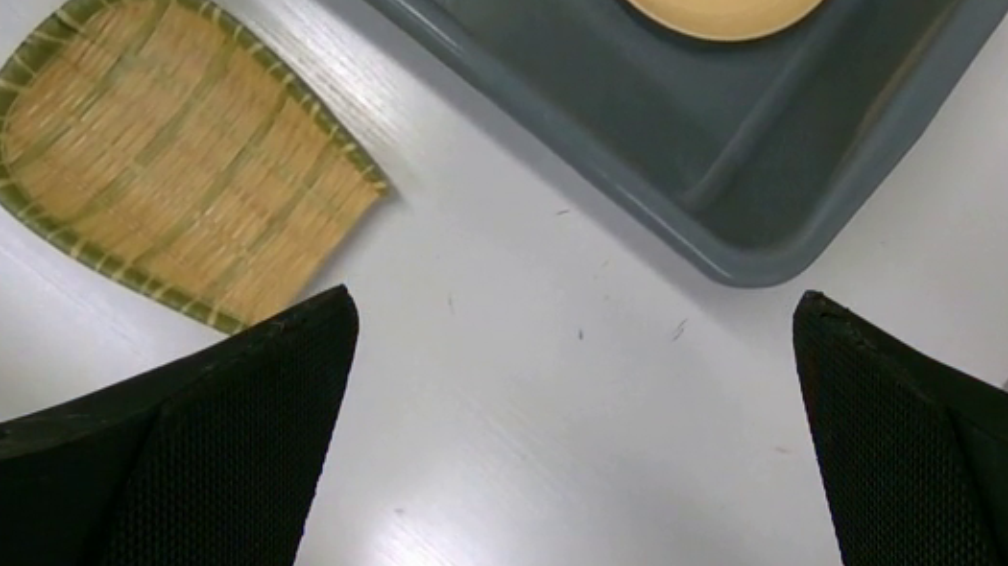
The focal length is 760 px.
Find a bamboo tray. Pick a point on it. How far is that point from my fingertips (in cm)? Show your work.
Where the fingertips would meet: at (572, 304), depth ≈ 14.9 cm
Bamboo tray: at (144, 131), depth ≈ 46.4 cm
Ahead = object depth - fingertip depth = 46.4 - 14.9 = 31.5 cm
Right of the fingertips ≈ -27.8 cm
Down from the fingertips ≈ -6.6 cm
Straight-line distance = √(ahead² + right² + down²) = √(31.5² + (-27.8)² + (-6.6)²) = 42.5 cm
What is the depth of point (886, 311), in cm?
56.6
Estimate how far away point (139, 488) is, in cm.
8.0
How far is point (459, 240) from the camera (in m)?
0.51
